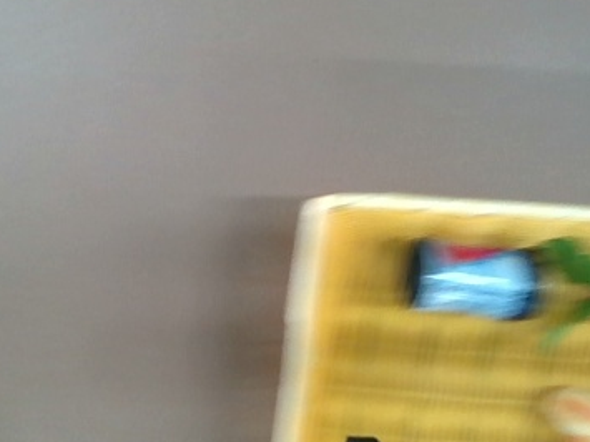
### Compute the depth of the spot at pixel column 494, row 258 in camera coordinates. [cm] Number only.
41.9

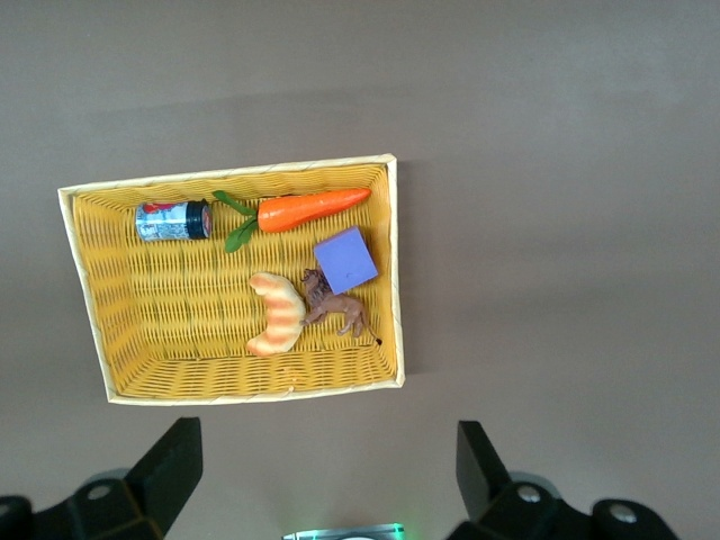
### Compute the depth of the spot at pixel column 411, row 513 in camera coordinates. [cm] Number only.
67.5

